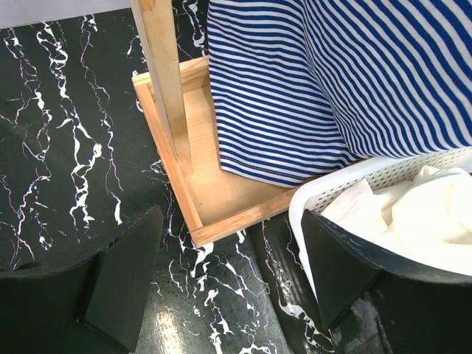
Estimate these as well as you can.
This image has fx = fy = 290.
The white basket seen at 382,172 gets reached by a sideways scan starting at the image centre if the scan goes which way, right or left? right
If you covered the half of the photo that does show the part of the white basket seen at 382,172, which half would stay visible, left or right? left
Where should a robot be, left or right of the white garment seen at 418,219, to pull it away from the side edge of the picture it's nearest? left
